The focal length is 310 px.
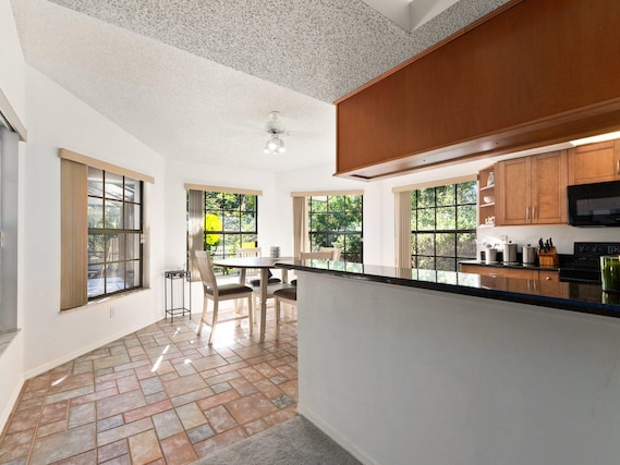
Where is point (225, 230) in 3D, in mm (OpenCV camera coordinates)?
(-1501, -39, 5450)

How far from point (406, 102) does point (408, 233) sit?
3.51m

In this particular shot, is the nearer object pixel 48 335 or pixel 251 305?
pixel 48 335

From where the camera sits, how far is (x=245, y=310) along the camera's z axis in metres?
4.94

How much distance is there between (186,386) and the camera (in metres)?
2.46

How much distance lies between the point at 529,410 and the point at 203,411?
6.21ft

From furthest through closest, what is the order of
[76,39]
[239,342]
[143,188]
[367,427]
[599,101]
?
[143,188], [239,342], [76,39], [367,427], [599,101]

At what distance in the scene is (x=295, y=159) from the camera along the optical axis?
16.6 feet

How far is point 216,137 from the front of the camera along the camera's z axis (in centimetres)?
393

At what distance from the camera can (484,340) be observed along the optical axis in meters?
1.18

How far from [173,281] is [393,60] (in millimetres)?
4284

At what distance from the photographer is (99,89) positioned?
2.73 meters

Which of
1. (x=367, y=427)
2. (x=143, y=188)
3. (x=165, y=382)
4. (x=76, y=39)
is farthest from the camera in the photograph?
(x=143, y=188)

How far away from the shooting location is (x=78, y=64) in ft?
7.62

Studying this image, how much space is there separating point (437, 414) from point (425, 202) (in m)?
3.89

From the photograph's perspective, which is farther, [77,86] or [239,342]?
[239,342]

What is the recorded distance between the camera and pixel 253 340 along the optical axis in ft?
11.7

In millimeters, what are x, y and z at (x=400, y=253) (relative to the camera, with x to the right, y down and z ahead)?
(1398, 322, 4941)

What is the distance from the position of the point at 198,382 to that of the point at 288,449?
3.65ft

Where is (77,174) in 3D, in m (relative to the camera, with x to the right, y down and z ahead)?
(-2.26, -0.56, 2.96)

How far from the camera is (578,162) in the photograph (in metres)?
3.23

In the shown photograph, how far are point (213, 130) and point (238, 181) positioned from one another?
1883mm

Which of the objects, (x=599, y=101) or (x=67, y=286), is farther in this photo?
(x=67, y=286)
